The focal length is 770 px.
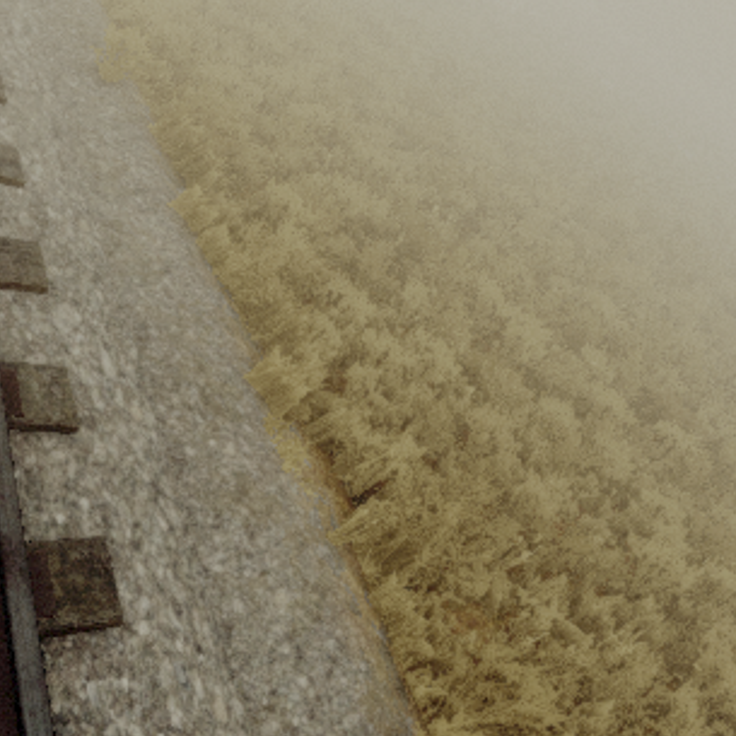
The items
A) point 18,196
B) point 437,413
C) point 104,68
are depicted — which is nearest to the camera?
point 18,196

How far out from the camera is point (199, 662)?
12.5ft

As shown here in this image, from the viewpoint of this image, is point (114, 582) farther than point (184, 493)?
No

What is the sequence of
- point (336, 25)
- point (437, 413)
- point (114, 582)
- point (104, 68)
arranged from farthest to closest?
1. point (336, 25)
2. point (104, 68)
3. point (437, 413)
4. point (114, 582)

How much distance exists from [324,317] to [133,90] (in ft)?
11.0

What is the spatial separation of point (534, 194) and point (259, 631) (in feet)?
36.1

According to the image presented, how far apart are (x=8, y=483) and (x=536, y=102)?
59.9ft

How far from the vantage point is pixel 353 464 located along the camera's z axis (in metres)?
6.11

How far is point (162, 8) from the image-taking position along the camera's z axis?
974 cm

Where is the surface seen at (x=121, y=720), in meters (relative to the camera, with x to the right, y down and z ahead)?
(-1.00, 1.41, 3.38)

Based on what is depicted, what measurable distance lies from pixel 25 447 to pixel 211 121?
5124 millimetres

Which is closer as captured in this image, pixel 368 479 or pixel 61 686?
pixel 61 686

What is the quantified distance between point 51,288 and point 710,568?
616 centimetres

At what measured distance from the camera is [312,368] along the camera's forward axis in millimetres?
6112

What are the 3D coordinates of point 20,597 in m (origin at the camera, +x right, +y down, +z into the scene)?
(-1.37, 0.88, 3.25)

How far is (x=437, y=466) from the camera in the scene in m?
6.97

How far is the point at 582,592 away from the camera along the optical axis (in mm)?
6465

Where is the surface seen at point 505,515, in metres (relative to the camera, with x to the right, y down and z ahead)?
(1.14, 1.17, 6.48)

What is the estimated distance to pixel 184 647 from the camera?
12.4 feet

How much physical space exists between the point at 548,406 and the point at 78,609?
5464 millimetres

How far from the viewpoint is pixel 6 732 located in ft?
10.0

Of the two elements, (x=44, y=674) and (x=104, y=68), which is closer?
(x=44, y=674)
